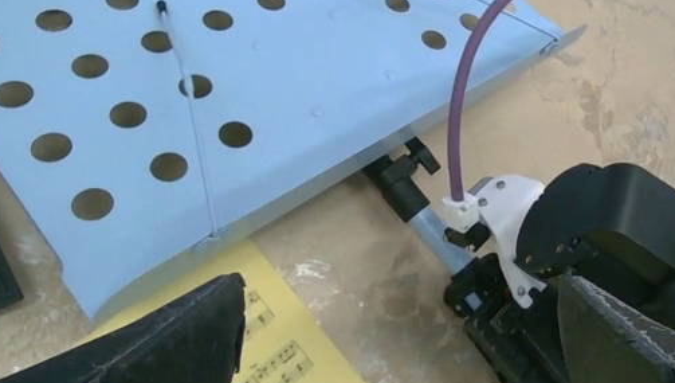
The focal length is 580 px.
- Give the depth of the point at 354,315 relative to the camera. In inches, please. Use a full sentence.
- The depth of the point at 354,315 is 16.1 in.
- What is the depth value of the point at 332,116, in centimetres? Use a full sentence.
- In this image, the depth of the point at 332,116 is roughly 38.2 cm.
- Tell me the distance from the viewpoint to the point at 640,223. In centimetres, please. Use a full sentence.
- The point at 640,223 sits 21.5 cm from the camera.
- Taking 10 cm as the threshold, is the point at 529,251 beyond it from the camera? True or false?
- true
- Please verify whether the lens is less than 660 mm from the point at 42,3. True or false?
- true
